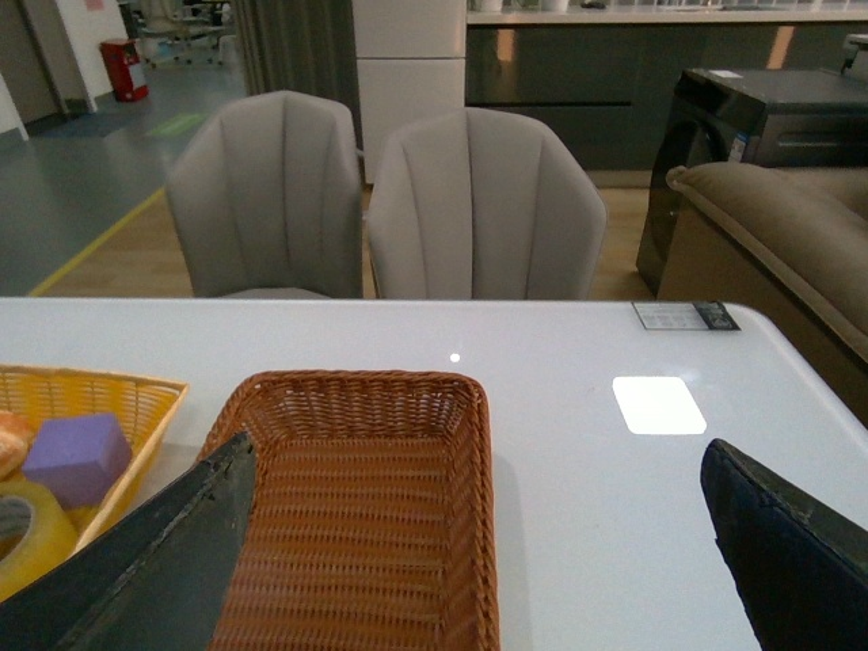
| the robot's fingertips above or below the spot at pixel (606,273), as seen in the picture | below |
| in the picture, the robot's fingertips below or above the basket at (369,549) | above |
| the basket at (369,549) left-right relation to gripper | left |
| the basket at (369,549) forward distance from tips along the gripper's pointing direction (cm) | 22 |
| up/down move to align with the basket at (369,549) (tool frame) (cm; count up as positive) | -31 |
